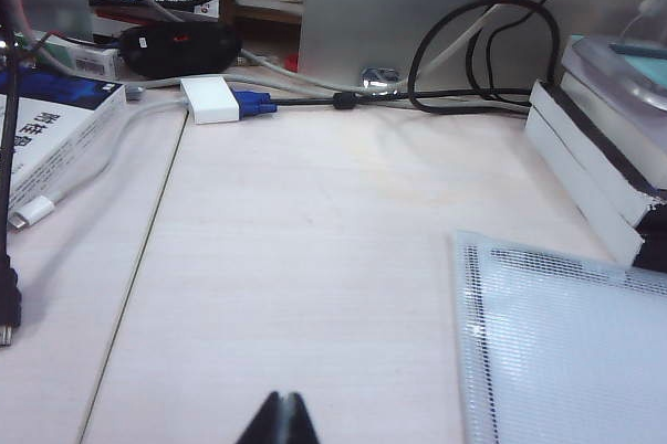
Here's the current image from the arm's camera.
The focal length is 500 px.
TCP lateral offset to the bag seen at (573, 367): 0.136 m to the right
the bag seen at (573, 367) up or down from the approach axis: down
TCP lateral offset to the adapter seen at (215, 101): 0.096 m to the left
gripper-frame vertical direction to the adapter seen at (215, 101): down
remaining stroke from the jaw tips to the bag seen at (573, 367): 0.132 m
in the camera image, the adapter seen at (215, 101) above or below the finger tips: above
